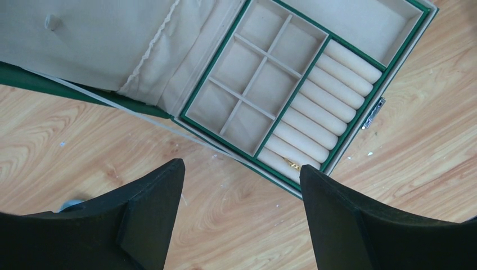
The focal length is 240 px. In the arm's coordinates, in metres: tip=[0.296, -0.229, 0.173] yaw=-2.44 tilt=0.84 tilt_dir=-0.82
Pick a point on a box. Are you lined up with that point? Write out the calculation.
Box: at (283, 75)
Where the gripper would land if lowered vertically: (248, 151)
Offset right in the picture ≈ 0.036 m
Offset up in the picture ≈ 0.080 m
Picture right, in the arm's axes = (cos(yaw), sin(yaw)) = (cos(-2.44), sin(-2.44)) = (-0.764, -0.645)
Picture up, in the arm's axes = (-sin(yaw), cos(yaw)) = (0.645, -0.764)
Move = offset right × picture right + offset up × picture up = 0.036 × (-0.764, -0.645) + 0.080 × (0.645, -0.764) = (0.024, -0.084) m
New position = tip + move = (0.296, -0.229) + (0.024, -0.084) = (0.320, -0.313) m
Length of the move = √(0.024² + (-0.084)²) = 0.087 m
Lined up (within 0.02 m)? 0.087 ≥ 0.02, so no
